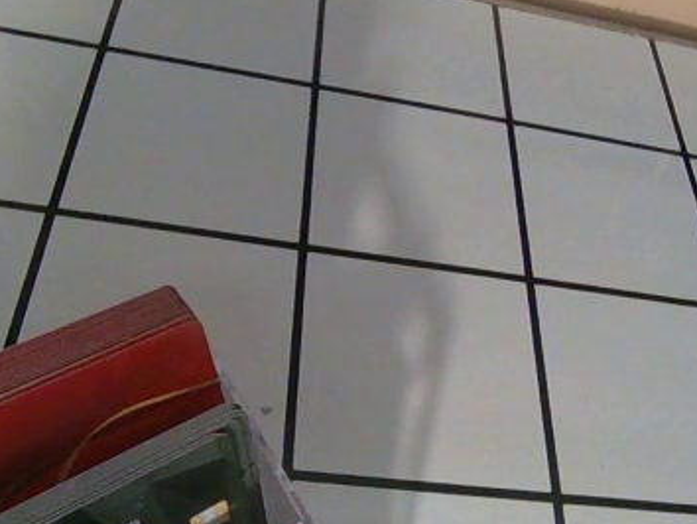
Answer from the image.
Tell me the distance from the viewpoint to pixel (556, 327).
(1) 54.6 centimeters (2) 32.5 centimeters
2
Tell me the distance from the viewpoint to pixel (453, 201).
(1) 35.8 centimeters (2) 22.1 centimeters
1
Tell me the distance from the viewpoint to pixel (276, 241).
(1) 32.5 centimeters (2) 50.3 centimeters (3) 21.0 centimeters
1
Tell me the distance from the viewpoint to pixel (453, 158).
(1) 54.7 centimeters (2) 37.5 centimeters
2
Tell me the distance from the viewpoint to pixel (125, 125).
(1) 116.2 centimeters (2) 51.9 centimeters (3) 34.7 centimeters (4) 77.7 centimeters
3
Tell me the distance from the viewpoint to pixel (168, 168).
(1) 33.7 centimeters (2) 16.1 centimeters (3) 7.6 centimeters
1
